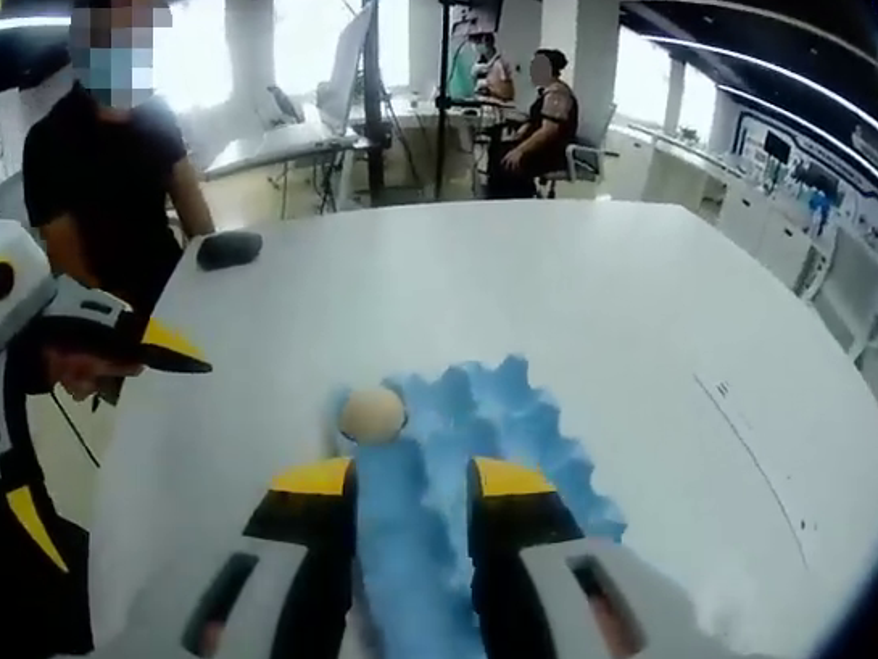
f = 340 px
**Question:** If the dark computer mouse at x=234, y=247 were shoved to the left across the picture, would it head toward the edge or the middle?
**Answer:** The edge

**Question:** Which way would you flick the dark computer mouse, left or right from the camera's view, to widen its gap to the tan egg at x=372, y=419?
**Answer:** Left

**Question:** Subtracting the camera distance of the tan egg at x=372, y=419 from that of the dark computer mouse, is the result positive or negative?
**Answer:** Positive

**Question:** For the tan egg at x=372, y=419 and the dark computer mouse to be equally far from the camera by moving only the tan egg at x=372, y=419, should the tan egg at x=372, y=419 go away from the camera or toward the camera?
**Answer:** Away from the camera

